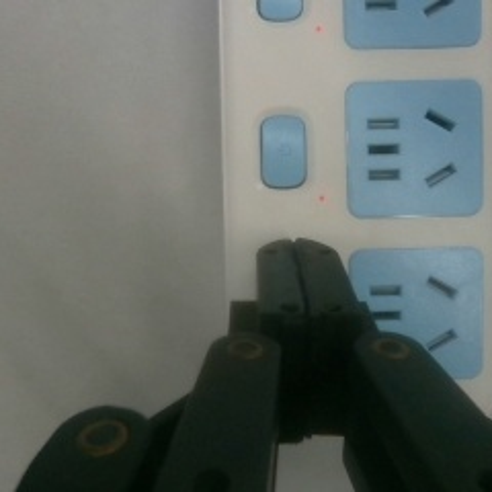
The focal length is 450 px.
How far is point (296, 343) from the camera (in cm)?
7.7
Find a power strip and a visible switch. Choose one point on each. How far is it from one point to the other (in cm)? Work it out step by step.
Power strip: pixel (251, 220), depth ~ 11.4 cm
Visible switch: pixel (281, 150), depth ~ 11.3 cm
Gap across the image ~ 1.9 cm
Depth gap = 11.4 - 11.3 = 0.1 cm
Straight-line distance = sqrt(gap across the image**2 + depth gap**2) = sqrt(1.9**2 + 0.1**2) = 1.9 cm
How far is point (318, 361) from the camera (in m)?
0.078
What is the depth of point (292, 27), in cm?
11.2
